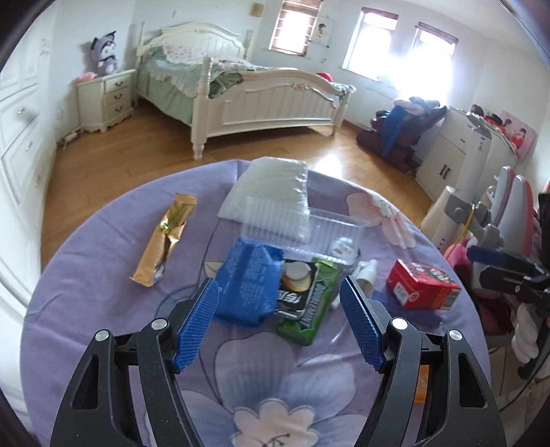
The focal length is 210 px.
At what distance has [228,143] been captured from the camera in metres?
1.602

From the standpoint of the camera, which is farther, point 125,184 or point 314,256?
point 125,184

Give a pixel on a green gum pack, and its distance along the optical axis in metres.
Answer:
[309,309], 0.162 metres

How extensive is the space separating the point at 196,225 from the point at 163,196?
0.056 m

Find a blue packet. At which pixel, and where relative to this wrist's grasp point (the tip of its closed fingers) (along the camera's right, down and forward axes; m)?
(246,283), offset (-0.023, 0.006, 0.029)

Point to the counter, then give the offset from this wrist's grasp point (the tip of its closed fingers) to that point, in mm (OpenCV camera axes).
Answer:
[102,309], offset (-138, 29, -12)

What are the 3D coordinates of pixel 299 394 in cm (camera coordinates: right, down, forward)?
(1.7, 12.0, 12.0)

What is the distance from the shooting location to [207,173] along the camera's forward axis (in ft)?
0.865

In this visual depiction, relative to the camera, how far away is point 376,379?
135 mm

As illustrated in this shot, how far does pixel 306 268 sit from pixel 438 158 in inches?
97.71

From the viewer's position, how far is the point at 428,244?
28.3 centimetres

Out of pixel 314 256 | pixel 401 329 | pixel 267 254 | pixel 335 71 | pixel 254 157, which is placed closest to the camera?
pixel 401 329

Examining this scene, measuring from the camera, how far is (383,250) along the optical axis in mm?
252

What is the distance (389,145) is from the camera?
2.093 meters

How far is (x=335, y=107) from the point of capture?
6.947 feet

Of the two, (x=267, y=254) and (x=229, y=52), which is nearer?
(x=267, y=254)

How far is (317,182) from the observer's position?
0.301m

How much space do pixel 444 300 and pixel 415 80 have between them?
11.239 feet

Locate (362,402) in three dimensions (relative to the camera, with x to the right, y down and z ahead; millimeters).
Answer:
(70, 140, 119)

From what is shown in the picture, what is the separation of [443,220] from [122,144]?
86.21 inches

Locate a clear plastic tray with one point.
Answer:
(303,226)

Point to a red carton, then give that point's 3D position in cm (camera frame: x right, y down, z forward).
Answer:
[421, 289], at (14.6, 5.9, 17.2)

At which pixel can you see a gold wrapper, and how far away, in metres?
(165, 244), 0.179 metres
